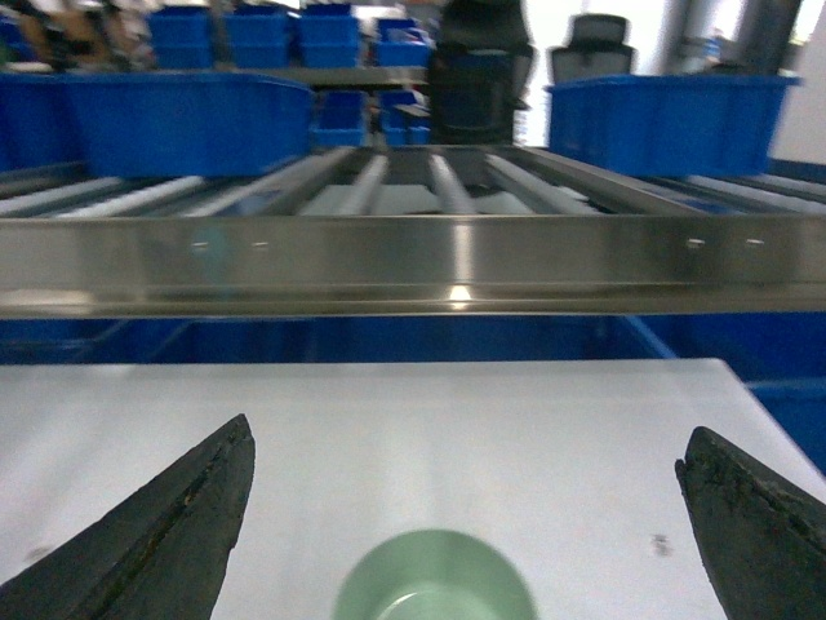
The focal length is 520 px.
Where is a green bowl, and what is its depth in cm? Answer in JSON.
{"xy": [438, 576], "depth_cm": 35.3}
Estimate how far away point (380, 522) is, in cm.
41.2
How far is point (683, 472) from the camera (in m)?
0.101
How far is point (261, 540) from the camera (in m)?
0.395
